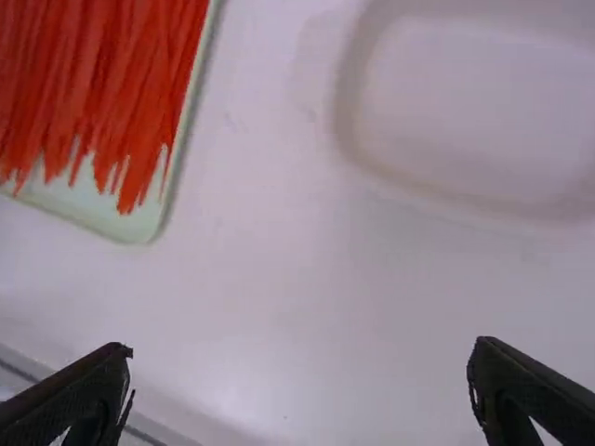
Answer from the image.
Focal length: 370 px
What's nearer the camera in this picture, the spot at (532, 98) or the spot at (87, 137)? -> the spot at (532, 98)
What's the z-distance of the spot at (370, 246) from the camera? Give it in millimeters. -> ~274 millimeters
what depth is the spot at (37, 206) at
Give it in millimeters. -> ~336 millimeters
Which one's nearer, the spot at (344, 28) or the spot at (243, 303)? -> the spot at (344, 28)
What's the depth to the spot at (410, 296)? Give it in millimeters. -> ~272 millimeters
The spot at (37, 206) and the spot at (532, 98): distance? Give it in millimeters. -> ~415 millimeters
